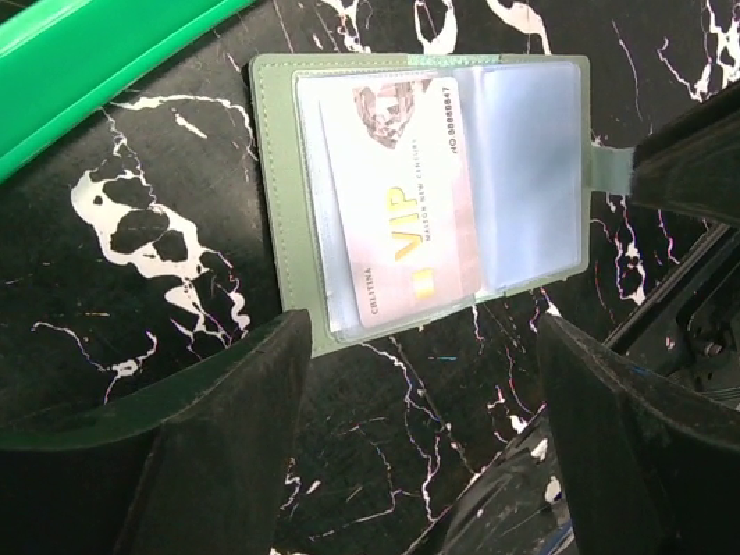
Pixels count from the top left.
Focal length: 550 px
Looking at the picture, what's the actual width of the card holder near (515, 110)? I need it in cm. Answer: 10.3 cm
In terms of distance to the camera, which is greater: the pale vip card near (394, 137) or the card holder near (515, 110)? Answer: the card holder
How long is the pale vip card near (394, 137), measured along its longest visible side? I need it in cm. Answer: 8.9 cm
